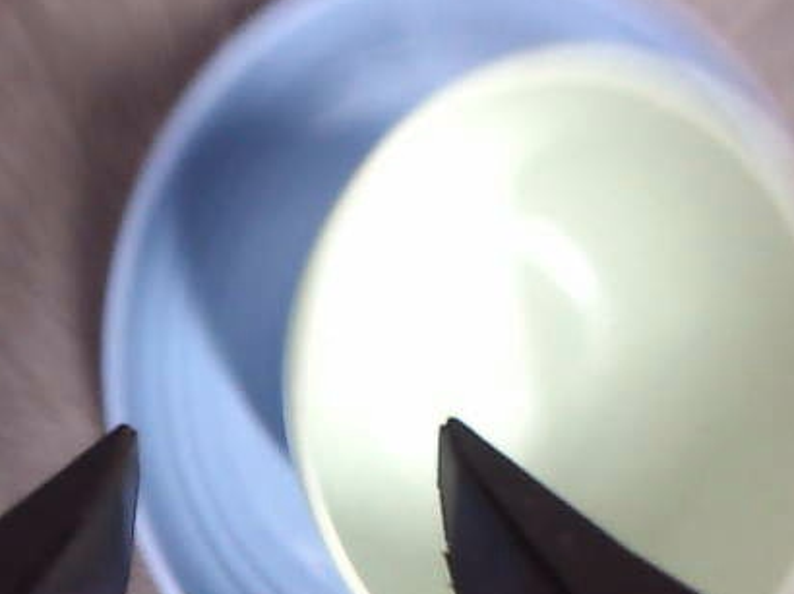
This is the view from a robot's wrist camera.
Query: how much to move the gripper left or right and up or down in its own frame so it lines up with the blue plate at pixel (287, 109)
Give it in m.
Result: left by 0.002 metres, up by 0.023 metres
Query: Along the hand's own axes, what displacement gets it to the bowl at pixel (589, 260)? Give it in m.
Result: right by 0.083 metres, down by 0.022 metres, forward by 0.126 metres
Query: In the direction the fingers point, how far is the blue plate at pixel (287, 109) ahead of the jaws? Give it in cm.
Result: about 11.7 centimetres
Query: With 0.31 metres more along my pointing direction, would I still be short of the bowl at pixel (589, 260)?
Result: no
